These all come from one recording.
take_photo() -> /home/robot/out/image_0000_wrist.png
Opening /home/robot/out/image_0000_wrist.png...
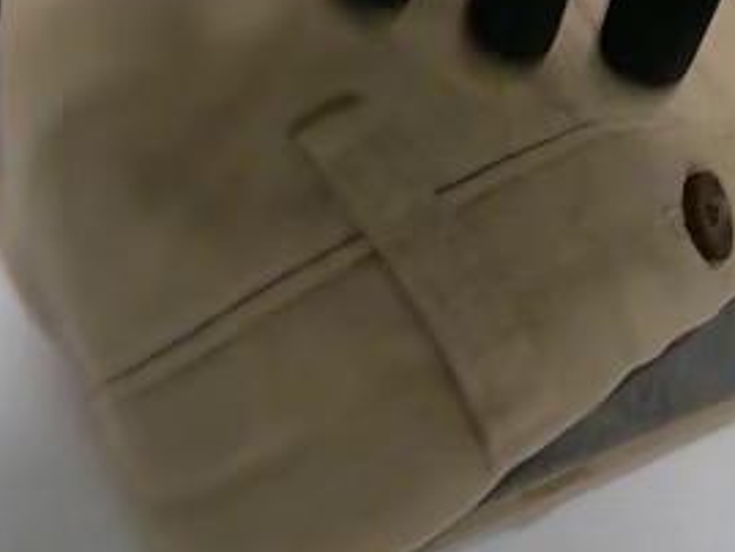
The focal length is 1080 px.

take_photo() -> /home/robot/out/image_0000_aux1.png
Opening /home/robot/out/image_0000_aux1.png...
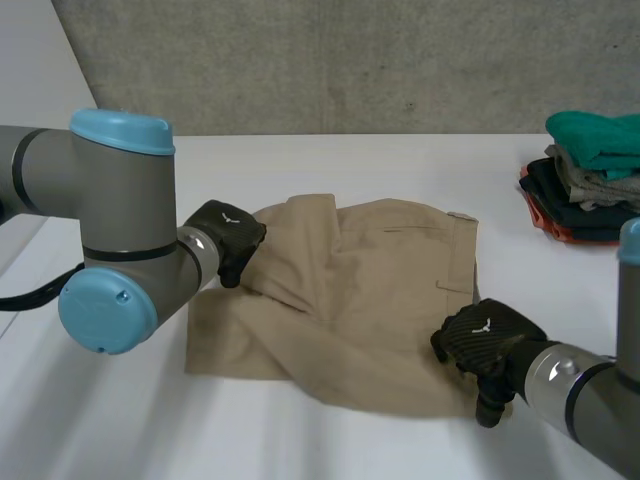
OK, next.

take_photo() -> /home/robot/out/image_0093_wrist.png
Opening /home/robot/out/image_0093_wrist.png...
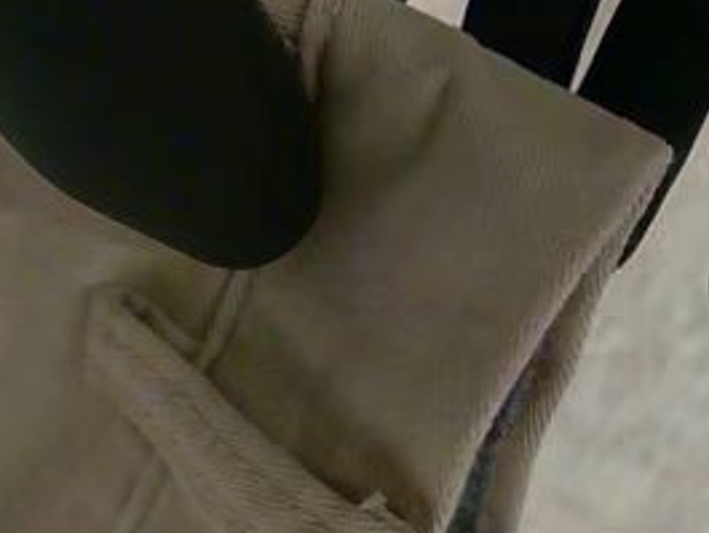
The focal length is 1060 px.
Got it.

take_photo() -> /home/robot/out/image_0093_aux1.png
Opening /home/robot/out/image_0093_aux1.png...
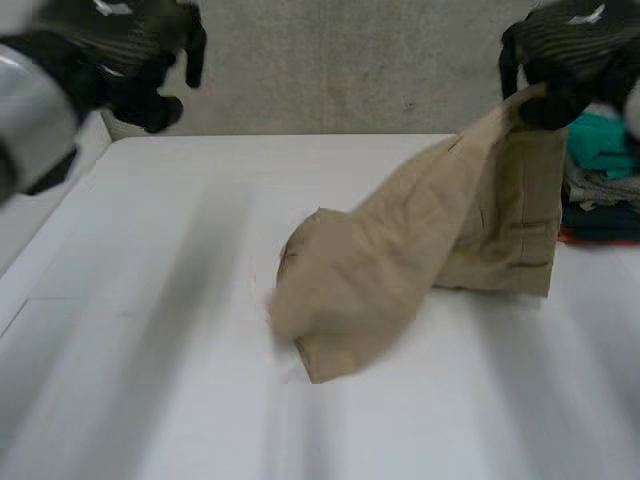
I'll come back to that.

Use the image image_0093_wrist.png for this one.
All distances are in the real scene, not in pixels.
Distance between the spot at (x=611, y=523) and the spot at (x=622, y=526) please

About 0.7 centimetres

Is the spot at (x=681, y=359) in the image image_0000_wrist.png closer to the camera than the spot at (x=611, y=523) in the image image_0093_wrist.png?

Yes

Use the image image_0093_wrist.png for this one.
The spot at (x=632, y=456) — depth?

About 66.3 centimetres

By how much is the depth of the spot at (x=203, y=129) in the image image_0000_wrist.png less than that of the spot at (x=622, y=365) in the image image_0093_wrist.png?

47.9 centimetres

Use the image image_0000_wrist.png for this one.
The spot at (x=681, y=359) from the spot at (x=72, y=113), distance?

About 12.6 centimetres

